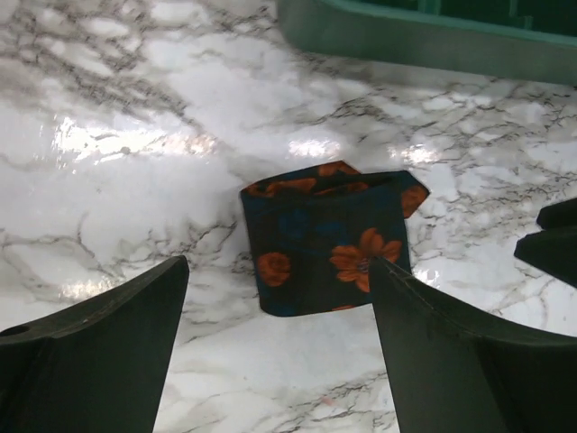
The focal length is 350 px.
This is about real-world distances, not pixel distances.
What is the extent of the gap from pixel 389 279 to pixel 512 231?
0.716 feet

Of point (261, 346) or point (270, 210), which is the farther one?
point (261, 346)

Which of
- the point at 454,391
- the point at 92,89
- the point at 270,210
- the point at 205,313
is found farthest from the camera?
the point at 205,313

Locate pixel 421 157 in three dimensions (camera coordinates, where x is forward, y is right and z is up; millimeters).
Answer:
(256, 95, 46)

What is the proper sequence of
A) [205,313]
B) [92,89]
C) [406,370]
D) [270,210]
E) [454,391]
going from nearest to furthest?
[454,391] < [406,370] < [270,210] < [92,89] < [205,313]

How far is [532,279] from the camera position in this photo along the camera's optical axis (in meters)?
0.293

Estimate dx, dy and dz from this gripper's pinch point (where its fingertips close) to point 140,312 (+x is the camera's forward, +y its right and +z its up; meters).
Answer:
(-0.044, -0.039, -0.009)

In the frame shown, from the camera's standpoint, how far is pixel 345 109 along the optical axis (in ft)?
0.786

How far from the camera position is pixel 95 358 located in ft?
0.267

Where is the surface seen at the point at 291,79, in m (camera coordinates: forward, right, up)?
(0.229, 0.000, 0.092)

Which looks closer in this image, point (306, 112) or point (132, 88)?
point (132, 88)

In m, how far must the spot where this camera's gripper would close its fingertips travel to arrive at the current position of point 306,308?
0.060

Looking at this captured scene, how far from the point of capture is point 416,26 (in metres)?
0.167

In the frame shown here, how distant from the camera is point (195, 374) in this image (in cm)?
24.1

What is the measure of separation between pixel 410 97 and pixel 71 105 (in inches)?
8.60

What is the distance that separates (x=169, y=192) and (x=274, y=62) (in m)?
0.106

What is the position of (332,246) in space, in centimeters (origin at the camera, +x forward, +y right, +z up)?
(19.1, 2.2, -1.4)

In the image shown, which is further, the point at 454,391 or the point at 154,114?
the point at 154,114

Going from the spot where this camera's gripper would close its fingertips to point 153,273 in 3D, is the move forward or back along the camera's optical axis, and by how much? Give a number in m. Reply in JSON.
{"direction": "back", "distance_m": 0.026}

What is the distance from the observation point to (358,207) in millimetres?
186

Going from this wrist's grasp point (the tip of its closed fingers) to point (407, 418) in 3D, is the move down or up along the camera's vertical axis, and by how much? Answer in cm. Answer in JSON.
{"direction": "down", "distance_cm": 3.9}

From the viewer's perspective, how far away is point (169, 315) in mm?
130

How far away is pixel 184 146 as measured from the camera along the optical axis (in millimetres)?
221

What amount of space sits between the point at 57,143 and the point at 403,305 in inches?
8.28

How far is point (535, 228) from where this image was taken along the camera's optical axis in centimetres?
28.7

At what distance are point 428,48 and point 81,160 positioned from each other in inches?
8.48

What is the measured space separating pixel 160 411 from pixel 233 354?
62mm
